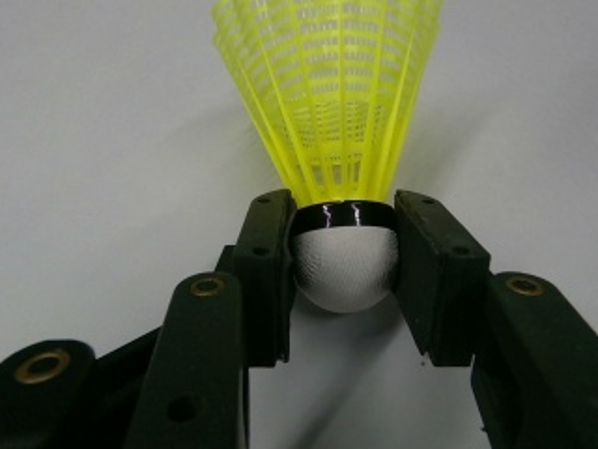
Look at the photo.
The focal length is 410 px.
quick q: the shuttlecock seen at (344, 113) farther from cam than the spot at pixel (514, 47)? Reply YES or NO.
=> NO
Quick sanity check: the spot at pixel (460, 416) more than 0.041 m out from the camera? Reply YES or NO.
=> YES
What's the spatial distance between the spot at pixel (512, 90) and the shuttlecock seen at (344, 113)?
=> about 0.10 m
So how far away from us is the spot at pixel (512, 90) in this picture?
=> about 0.15 m
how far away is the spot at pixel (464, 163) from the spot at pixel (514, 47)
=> about 0.07 m
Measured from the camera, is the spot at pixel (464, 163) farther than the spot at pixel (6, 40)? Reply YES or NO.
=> NO
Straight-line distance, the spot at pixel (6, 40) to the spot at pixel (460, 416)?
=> about 0.21 m
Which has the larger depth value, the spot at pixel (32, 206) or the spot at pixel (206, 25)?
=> the spot at pixel (206, 25)
